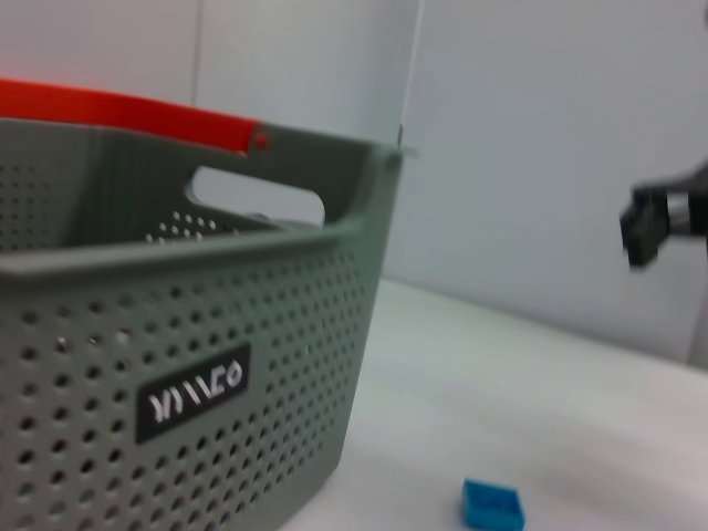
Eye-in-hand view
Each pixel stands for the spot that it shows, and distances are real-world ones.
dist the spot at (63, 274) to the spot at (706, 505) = 17 in
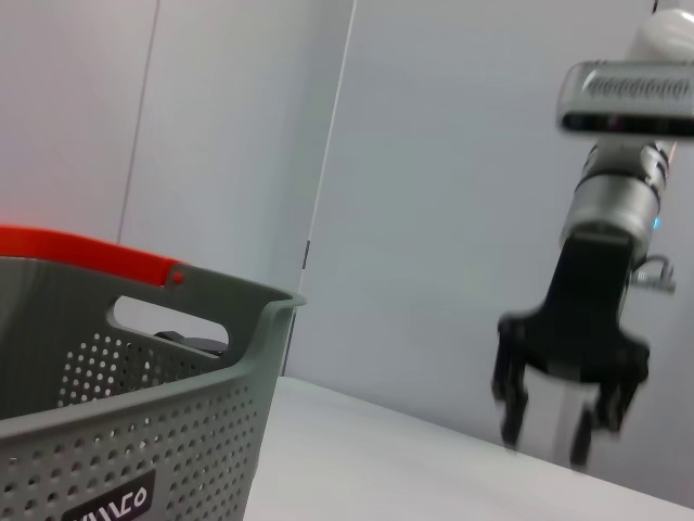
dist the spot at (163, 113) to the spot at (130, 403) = 17 in
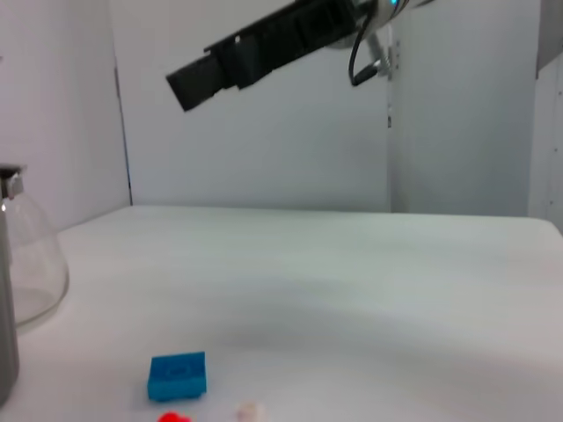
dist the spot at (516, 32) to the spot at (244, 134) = 15 in
